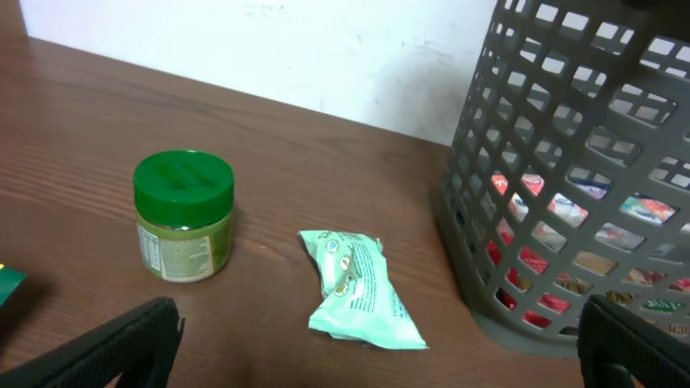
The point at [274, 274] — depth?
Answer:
Looks like 299 millimeters.
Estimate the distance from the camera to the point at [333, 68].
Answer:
It's 564 millimeters away.
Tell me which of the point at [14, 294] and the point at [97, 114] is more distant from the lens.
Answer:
The point at [97, 114] is farther.
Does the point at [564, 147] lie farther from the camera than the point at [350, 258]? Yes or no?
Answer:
no
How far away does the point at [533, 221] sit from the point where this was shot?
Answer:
That's 229 millimeters.
